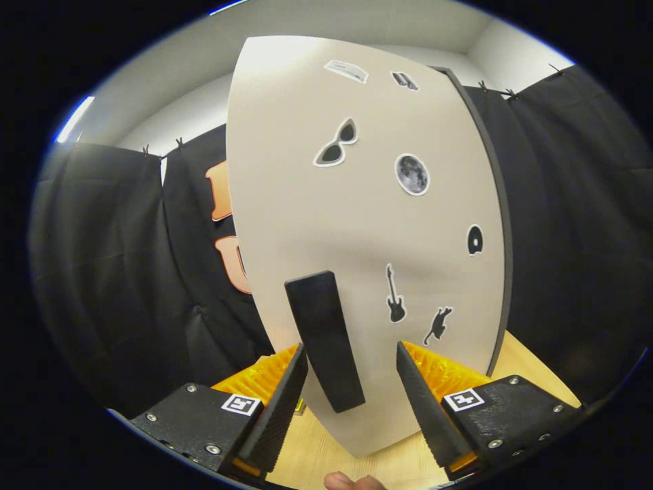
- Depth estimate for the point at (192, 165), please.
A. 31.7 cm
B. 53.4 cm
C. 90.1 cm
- C. 90.1 cm
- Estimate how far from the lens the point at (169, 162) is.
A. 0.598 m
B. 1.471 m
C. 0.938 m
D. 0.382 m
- C. 0.938 m
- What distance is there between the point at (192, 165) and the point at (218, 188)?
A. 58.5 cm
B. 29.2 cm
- B. 29.2 cm
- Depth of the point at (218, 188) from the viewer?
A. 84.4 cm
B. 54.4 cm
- A. 84.4 cm
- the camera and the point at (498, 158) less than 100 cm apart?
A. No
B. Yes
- B. Yes
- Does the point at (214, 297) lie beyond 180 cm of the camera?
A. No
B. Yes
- A. No
